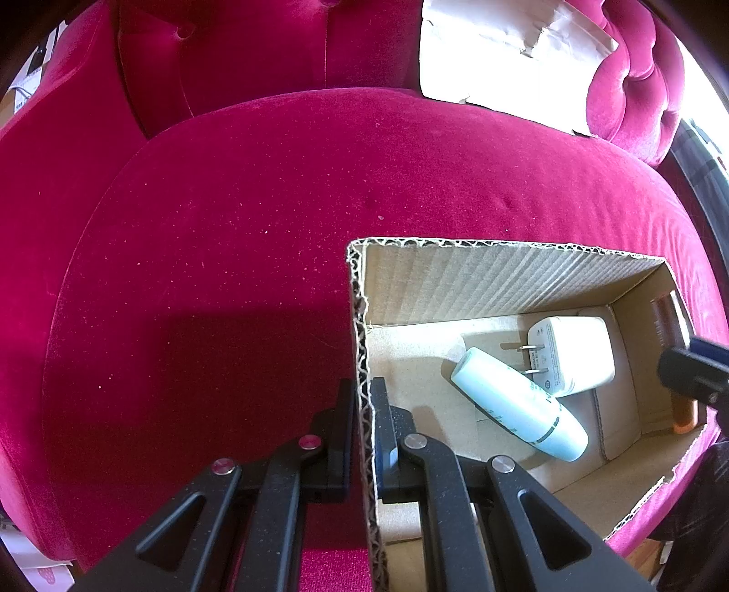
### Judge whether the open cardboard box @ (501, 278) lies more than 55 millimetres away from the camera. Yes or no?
yes

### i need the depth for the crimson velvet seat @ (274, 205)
168 millimetres

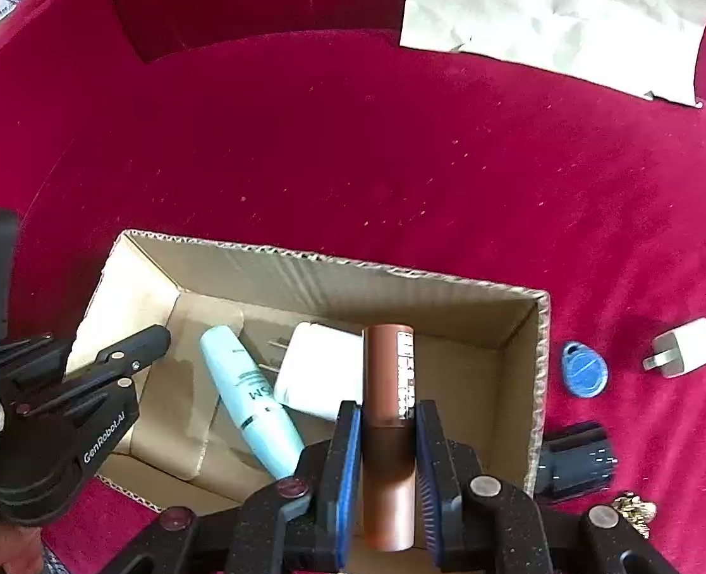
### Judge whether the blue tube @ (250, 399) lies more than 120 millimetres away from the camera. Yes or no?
yes

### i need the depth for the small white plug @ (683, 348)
150 millimetres

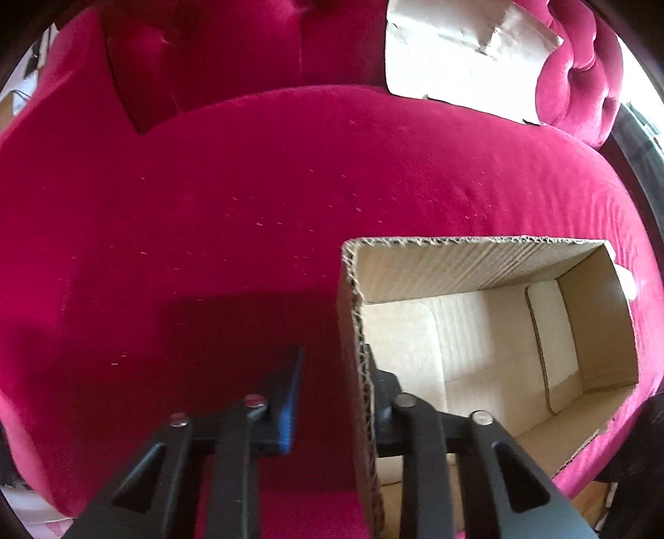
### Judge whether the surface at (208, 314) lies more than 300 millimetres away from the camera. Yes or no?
no

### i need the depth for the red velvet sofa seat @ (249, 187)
184 millimetres

